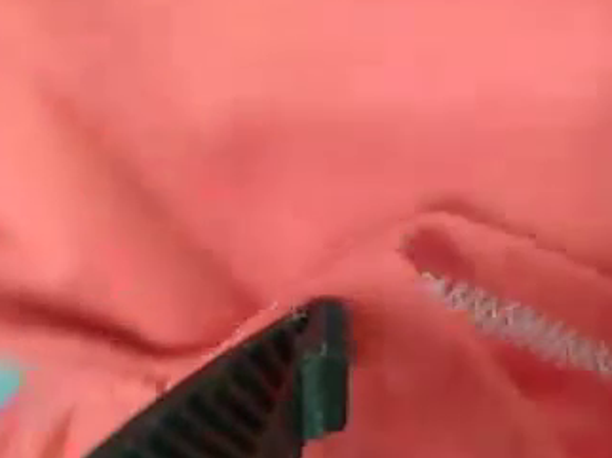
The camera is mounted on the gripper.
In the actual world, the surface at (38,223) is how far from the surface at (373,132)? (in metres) Looks like 0.051m.
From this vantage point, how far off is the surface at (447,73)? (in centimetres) About 12.8cm from the camera.
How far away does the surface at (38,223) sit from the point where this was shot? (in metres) Depth: 0.131m.
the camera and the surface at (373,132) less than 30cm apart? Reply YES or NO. YES
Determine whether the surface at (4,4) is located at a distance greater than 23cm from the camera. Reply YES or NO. NO
